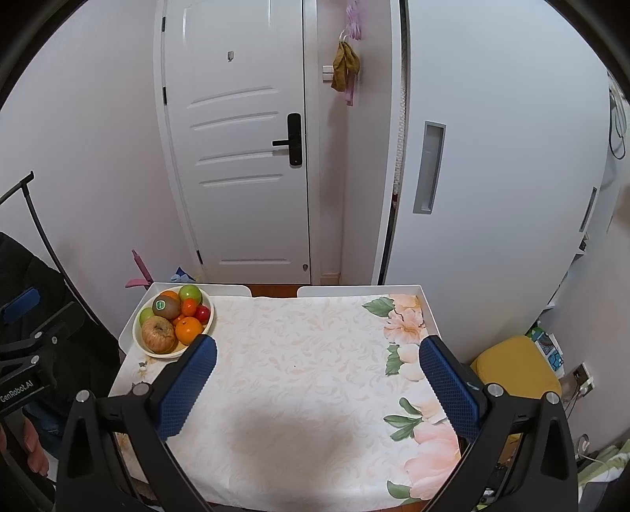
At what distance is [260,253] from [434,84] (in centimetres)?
134.8

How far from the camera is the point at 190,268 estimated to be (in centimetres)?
148.6

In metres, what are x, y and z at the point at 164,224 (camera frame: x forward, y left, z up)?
(1.163, 0.860, 0.256)

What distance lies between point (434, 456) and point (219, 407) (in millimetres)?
349

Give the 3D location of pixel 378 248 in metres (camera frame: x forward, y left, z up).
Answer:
(0.537, -0.142, 0.047)

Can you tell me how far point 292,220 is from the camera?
1.36 m

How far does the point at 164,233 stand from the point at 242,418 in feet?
3.98

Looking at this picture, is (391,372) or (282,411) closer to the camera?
(282,411)

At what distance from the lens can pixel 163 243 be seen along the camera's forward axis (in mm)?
1163

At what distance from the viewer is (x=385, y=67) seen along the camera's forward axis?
0.32 meters

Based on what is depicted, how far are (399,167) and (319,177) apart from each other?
2.736 feet

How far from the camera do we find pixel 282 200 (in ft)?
4.21

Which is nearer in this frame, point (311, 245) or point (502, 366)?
point (502, 366)

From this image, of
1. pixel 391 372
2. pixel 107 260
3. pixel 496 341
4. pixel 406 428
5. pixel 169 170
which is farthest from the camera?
pixel 169 170

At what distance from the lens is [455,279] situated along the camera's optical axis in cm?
59.9

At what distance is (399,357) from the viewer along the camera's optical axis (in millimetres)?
403

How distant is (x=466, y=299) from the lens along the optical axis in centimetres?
65.4

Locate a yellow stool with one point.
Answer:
[516, 374]
